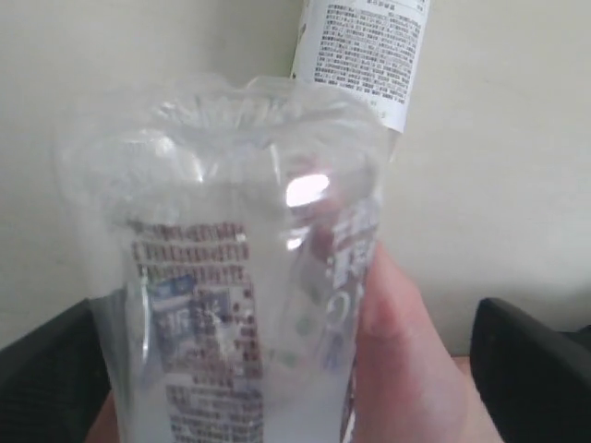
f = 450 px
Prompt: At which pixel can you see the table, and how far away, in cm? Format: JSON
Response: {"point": [499, 185], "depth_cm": 28.9}

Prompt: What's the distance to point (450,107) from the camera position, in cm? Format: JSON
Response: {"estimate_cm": 28.4}

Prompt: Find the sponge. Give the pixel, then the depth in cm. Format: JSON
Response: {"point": null, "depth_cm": null}

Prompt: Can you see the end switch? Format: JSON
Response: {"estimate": false}

